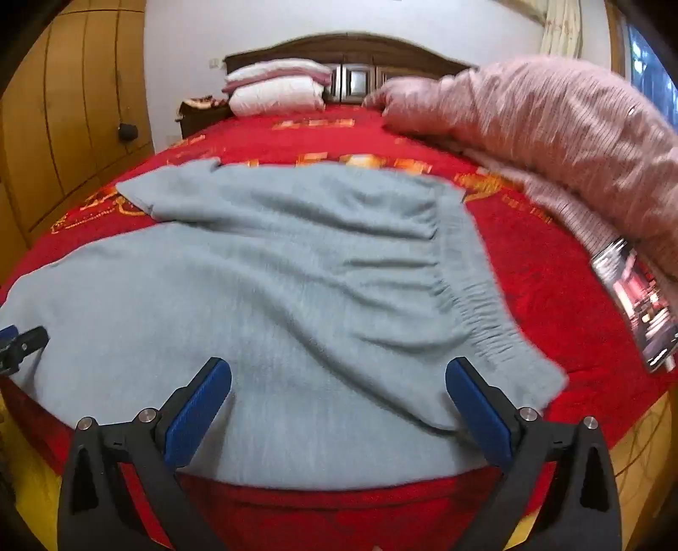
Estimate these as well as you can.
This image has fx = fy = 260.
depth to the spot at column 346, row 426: 9.2cm
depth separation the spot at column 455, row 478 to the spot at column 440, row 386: 3.4cm
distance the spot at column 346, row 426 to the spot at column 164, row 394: 8.4cm
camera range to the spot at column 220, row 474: 7.0cm
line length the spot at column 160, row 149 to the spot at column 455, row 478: 291.5cm
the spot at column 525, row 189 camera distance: 34.0cm
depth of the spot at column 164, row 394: 9.2cm
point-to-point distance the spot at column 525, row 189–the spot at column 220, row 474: 50.6cm
